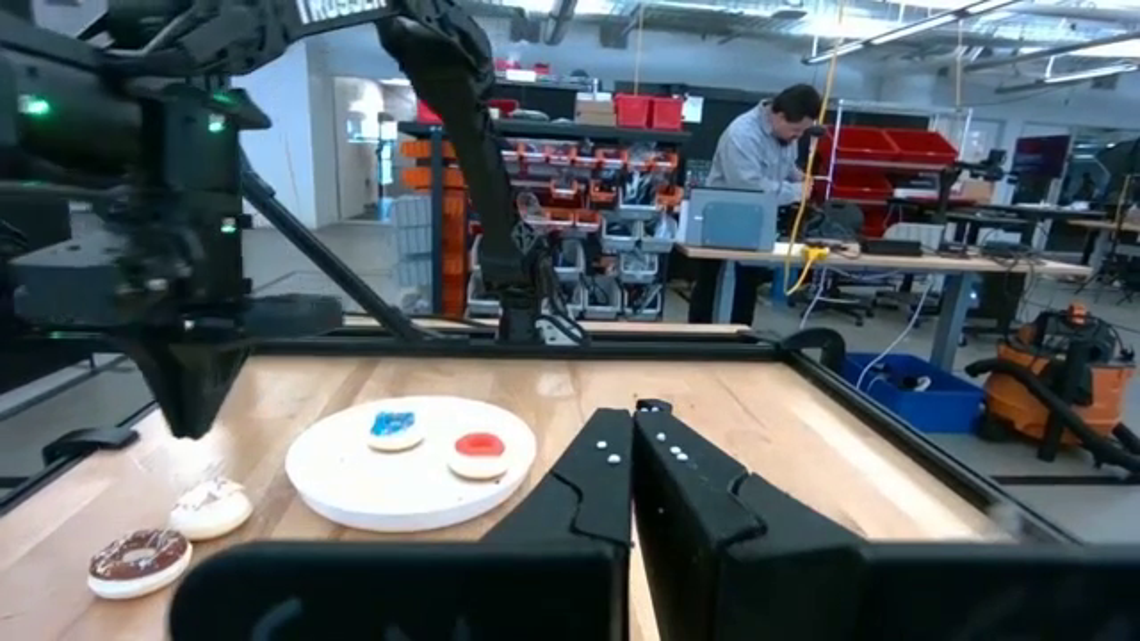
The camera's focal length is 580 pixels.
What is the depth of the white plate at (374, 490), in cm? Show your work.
Actual size ~ 18.3 cm
Edges: (285, 464), (531, 464)
Size in pixels = 531 - 285 = 246 px
Depth = focal length * actual size / size in pixels = 580 * 18.3 / 246 = 43.1 cm
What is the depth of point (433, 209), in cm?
251.8
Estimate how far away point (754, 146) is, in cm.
248.5
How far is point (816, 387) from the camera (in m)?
0.692
